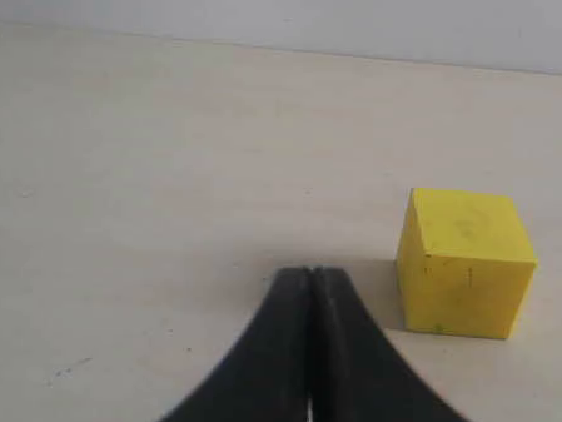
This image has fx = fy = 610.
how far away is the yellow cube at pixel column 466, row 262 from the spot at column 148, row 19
roughly 45.6 cm
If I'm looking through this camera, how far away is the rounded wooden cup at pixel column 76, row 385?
no rounded wooden cup visible
